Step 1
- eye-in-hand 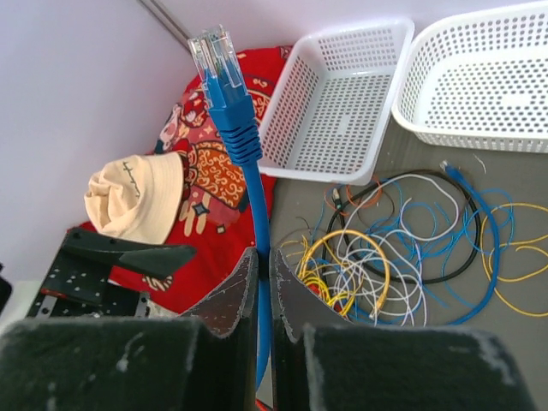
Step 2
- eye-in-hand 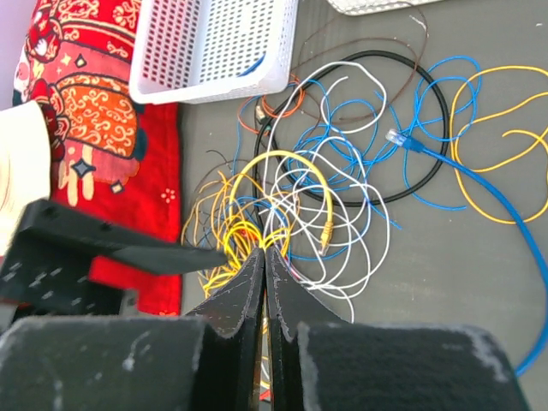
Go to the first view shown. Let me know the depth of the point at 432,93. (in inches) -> 25.4 inches.
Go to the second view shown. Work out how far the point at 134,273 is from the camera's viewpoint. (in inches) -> 20.9 inches.
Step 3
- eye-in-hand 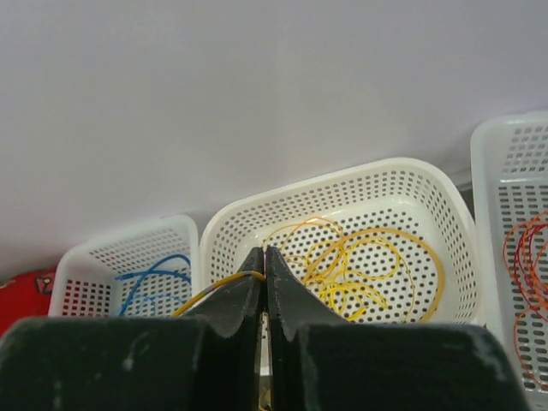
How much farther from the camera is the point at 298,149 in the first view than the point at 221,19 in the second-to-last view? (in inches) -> 7.3 inches.
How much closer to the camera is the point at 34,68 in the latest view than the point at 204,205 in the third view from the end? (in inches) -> 15.8 inches.
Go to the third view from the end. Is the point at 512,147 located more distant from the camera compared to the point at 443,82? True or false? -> False.
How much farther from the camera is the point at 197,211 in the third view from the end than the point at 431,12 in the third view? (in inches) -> 15.5 inches.
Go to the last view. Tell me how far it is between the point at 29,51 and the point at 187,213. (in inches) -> 11.9 inches.
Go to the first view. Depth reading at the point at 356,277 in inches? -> 23.1 inches.
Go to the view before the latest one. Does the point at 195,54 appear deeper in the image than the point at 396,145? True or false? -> True.
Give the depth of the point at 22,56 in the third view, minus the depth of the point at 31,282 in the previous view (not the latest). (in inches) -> 2.7 inches.
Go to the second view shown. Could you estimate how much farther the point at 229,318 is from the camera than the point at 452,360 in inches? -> 1.7 inches.
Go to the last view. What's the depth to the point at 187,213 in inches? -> 20.7 inches.
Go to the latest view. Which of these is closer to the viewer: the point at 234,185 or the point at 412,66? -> The point at 412,66.
